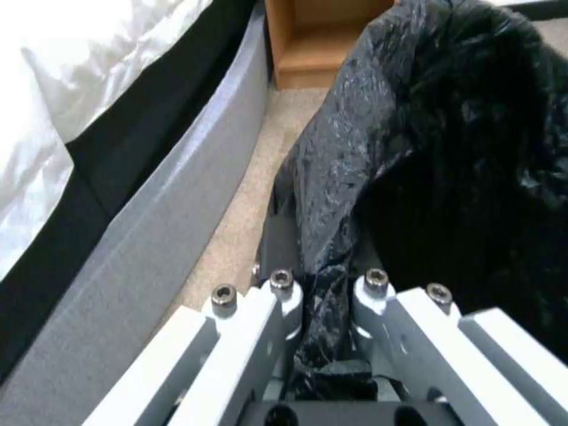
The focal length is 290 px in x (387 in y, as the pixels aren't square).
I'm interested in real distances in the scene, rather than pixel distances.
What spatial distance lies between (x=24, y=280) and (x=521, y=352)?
0.489 m

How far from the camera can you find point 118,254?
47.4cm

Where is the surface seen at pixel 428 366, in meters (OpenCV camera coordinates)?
(0.035, 0.028, 0.070)

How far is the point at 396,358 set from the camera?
83 mm

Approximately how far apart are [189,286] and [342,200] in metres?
0.581

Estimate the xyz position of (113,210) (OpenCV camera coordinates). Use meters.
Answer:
(-0.291, -0.002, 0.491)

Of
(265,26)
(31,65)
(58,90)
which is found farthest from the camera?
(265,26)

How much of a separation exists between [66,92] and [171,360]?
39.1 centimetres

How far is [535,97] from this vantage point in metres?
0.133

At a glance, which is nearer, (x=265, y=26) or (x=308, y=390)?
(x=308, y=390)

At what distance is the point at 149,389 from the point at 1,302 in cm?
41.5

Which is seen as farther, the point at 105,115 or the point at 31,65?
the point at 105,115

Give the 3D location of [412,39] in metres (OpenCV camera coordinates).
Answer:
(0.057, -0.057, 0.127)

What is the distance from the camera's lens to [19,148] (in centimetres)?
28.3

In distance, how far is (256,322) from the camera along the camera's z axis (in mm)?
77

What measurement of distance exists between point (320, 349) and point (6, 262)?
37.4cm

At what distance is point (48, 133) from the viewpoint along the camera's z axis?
1.043 ft

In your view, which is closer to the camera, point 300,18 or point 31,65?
point 31,65

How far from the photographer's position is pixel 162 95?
21.95 inches

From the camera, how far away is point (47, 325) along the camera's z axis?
398 mm

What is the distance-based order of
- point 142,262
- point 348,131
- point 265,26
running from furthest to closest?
1. point 265,26
2. point 142,262
3. point 348,131

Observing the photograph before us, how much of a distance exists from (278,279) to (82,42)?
399 millimetres

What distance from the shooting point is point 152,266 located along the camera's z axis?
21.28 inches
